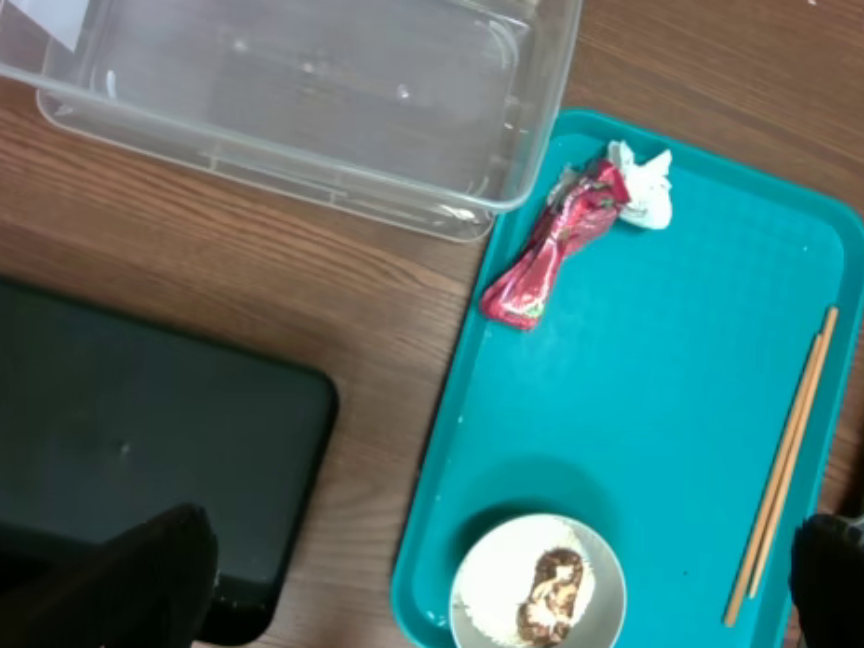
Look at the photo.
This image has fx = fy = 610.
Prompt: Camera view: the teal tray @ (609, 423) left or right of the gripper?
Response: right

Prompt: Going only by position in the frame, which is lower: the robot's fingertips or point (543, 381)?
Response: the robot's fingertips

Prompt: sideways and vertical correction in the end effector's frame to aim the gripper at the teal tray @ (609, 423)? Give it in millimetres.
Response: 80mm to the right, 200mm down

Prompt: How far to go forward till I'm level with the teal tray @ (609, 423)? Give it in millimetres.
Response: 313mm

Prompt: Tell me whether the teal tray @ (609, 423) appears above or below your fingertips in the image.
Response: above

